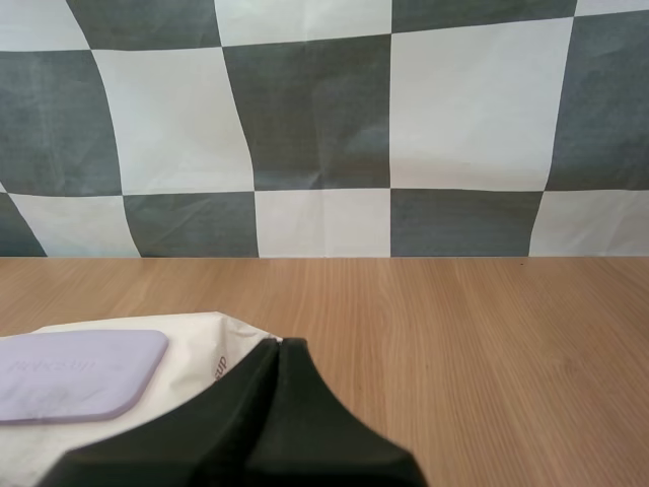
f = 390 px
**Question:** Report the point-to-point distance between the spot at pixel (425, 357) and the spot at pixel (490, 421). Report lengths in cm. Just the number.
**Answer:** 6.9

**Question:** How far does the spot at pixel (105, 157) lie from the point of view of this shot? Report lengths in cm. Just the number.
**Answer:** 44.3

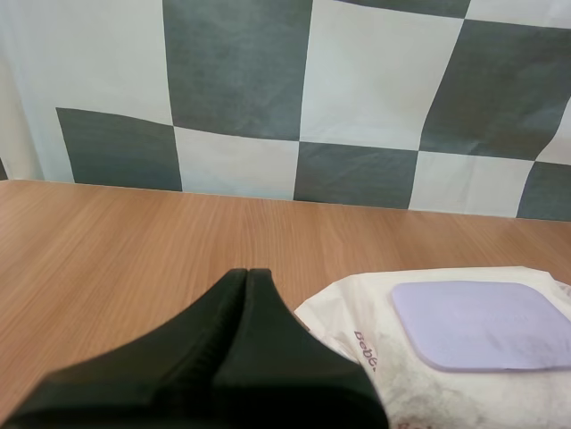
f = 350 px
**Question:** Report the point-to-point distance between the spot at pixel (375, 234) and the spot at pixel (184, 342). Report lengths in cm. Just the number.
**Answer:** 37.1

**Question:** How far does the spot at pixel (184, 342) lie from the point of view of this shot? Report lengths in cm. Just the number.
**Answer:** 7.1

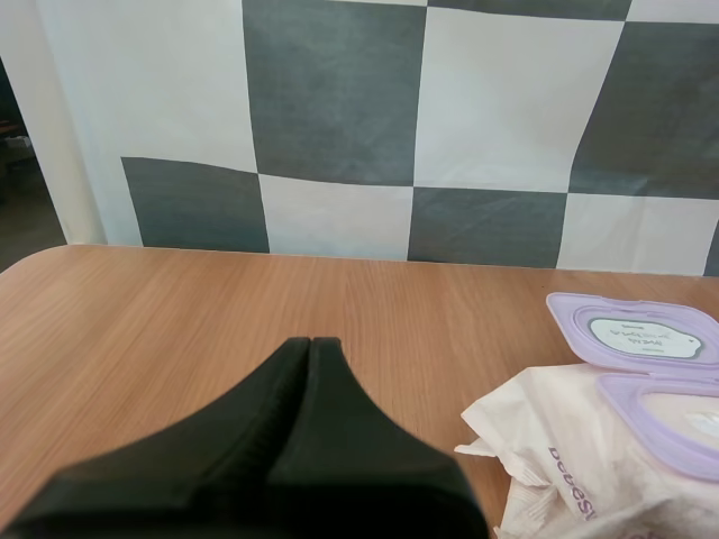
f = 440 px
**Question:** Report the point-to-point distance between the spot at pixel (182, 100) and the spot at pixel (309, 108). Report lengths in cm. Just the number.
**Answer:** 12.0

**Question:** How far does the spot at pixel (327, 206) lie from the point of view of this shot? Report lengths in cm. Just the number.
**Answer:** 44.2

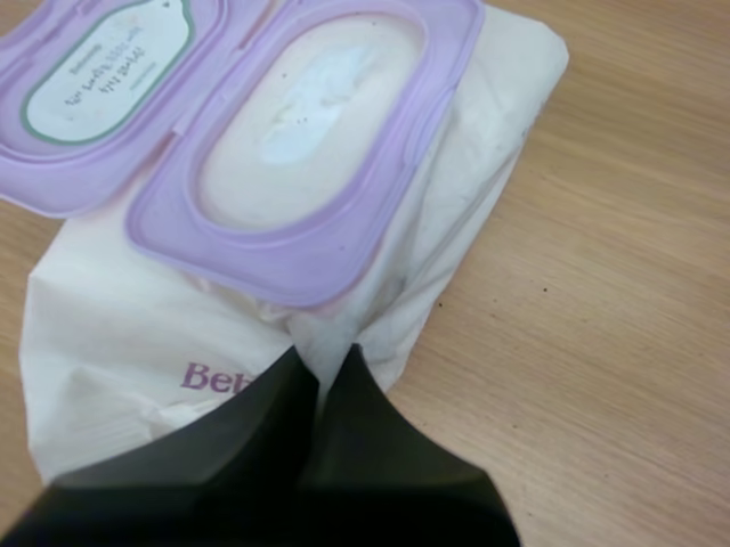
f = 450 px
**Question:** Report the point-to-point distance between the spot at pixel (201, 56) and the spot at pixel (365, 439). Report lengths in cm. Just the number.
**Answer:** 13.4

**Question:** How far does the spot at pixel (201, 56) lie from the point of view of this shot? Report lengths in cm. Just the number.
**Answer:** 14.5

